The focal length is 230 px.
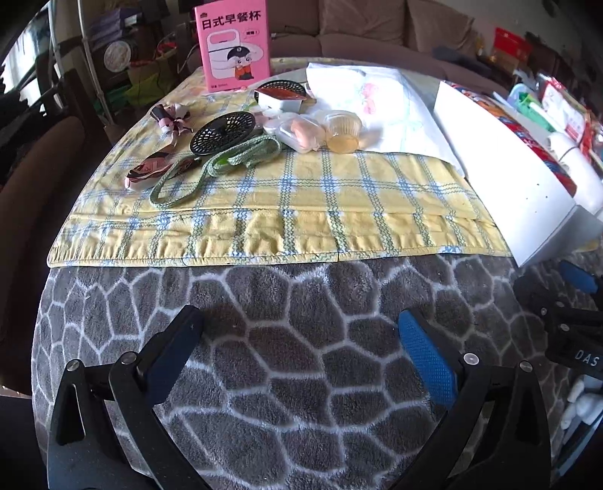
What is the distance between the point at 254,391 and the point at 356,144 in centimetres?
18.6

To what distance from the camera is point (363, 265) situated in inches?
4.95

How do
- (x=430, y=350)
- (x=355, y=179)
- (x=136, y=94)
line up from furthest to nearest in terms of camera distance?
(x=136, y=94)
(x=355, y=179)
(x=430, y=350)

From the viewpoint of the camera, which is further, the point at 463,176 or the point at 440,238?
the point at 463,176

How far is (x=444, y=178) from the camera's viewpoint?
16.4 cm

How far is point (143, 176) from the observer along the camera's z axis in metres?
0.152

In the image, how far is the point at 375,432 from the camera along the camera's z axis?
0.248 ft

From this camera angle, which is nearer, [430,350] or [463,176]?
[430,350]

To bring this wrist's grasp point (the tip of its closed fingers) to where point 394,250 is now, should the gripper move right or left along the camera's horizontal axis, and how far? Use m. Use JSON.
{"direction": "right", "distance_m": 0.056}

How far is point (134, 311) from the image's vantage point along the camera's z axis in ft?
0.350

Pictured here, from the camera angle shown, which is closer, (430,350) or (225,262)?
(430,350)

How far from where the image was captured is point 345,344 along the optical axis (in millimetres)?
102

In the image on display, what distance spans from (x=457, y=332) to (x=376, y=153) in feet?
0.506

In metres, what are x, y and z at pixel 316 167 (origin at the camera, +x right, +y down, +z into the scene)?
(0.013, -0.058, 0.172)

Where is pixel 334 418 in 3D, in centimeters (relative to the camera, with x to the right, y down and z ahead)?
(1.6, 7.9, 8.1)

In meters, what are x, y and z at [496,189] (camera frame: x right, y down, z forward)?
(0.162, -0.044, 0.136)

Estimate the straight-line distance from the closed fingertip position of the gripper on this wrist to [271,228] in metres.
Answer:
0.047

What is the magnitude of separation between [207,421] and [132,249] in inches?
4.57

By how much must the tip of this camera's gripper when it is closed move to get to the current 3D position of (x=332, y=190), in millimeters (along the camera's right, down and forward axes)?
(23, -71, 25)

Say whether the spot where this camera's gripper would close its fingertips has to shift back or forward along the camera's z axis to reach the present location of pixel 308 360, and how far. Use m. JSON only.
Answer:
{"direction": "back", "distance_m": 0.033}

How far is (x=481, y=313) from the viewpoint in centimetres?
10.6

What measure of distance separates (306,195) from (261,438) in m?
0.142

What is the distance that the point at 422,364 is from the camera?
0.251ft

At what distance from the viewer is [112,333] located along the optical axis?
0.317 feet

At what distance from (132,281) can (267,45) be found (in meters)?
0.327

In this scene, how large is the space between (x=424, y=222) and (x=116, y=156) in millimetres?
320

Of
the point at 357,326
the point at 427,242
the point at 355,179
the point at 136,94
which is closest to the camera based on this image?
the point at 357,326
